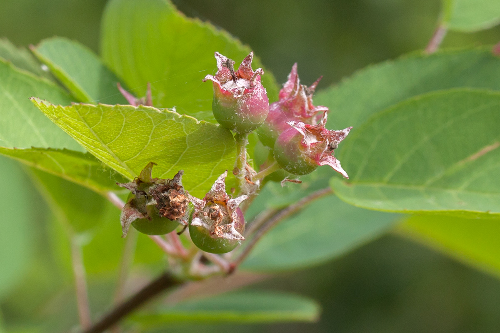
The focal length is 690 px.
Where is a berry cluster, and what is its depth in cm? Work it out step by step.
Position in the image: (240, 118)
Endpoints: (124, 233), (320, 78)
Apparent size = √((320 - 124)² + (233 - 78)²) = 250 px
Real size ≈ 3.1 cm
Depth = focal length × real size / apparent size = 690 × 3.1 / 250 = 8.6 cm
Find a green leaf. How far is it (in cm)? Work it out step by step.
Position in the image: (148, 140)
Endpoints: (34, 103), (232, 162)
Apparent size = √((232 - 34)² + (162 - 103)²) = 207 px
Real size ≈ 2.5 cm
Depth = focal length × real size / apparent size = 690 × 2.5 / 207 = 8.3 cm
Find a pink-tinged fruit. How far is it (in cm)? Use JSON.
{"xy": [238, 95], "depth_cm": 8.2}
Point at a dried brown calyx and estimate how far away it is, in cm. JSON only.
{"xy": [155, 198], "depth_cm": 8.3}
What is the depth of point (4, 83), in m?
0.11
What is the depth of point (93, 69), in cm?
12.2
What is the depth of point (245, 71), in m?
0.08
